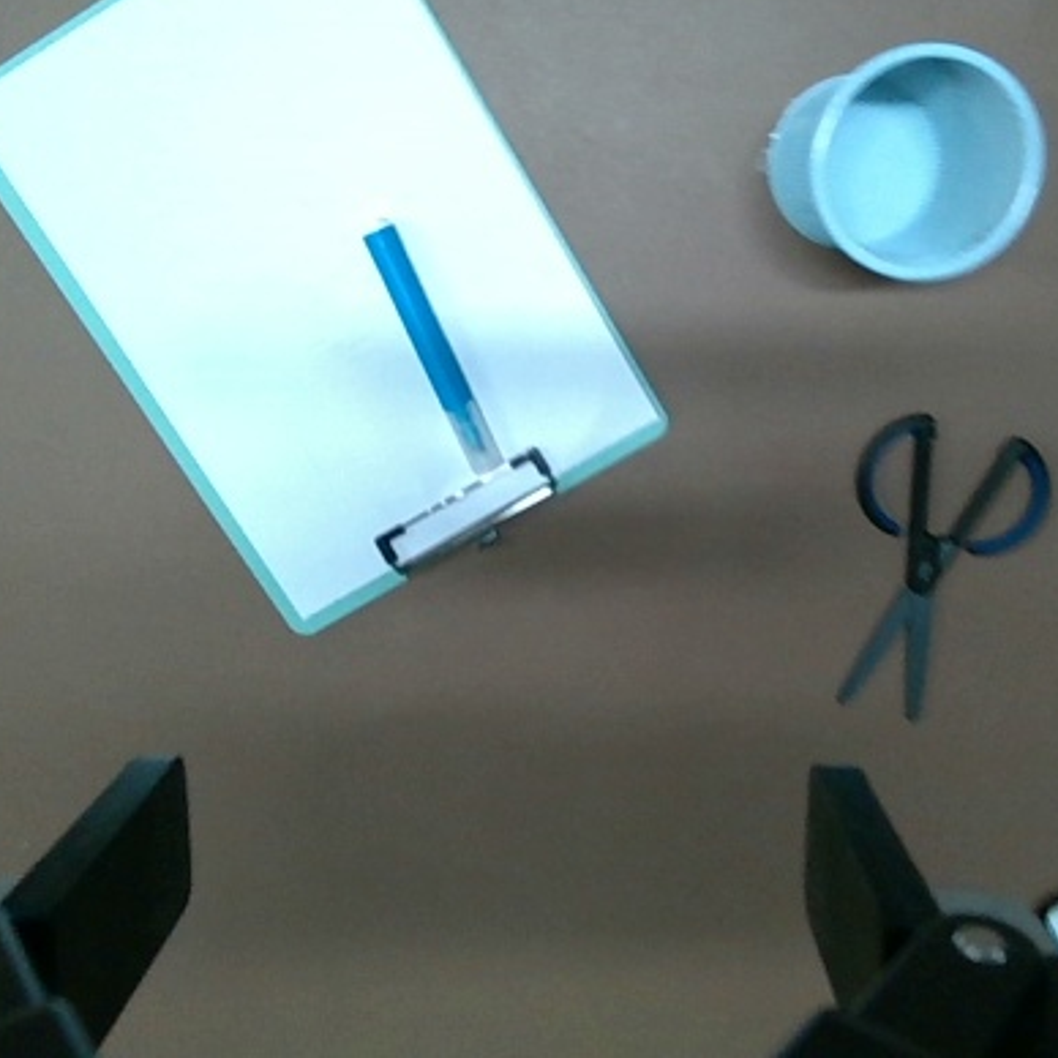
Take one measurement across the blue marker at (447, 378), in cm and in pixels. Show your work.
True size ~ 12.8 cm
Edge pixels: (377, 230), (490, 469)
Apparent size = sqrt((490 - 377)**2 + (469 - 230)**2) = 264 px
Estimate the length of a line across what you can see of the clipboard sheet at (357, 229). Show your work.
True size ~ 22.0 cm
Edge pixels: (123, 376), (502, 139)
Apparent size = sqrt((502 - 123)**2 + (376 - 139)**2) = 447 px
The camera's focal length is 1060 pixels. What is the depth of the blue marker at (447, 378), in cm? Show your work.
Distance = focal length * true size / apparent size = 1060 * 12.8 / 264 = 51.4 cm
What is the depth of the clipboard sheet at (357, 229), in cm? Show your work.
Distance = focal length * true size / apparent size = 1060 * 22.0 / 447 = 52.2 cm
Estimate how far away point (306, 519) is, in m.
0.532
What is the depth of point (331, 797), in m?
0.564
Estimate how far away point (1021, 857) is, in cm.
57.5
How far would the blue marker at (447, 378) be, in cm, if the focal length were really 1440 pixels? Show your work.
Distance = focal length * true size / apparent size = 1440 * 12.8 / 264 = 69.8 cm
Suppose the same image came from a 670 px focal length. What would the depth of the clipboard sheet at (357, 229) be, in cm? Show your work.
Distance = focal length * true size / apparent size = 670 * 22.0 / 447 = 33.0 cm
